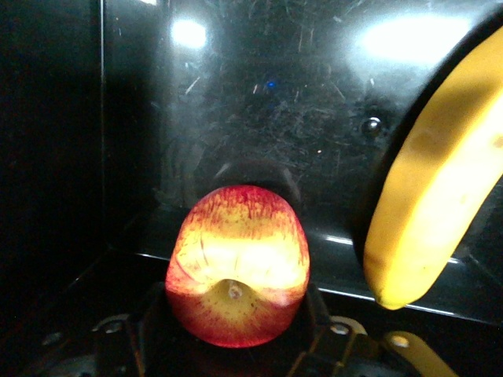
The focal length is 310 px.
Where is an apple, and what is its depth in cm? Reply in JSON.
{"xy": [238, 272], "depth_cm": 12.6}
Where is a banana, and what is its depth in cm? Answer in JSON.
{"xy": [446, 169], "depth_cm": 12.8}
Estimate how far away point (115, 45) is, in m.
0.160
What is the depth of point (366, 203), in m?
0.178
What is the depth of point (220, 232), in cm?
13.0
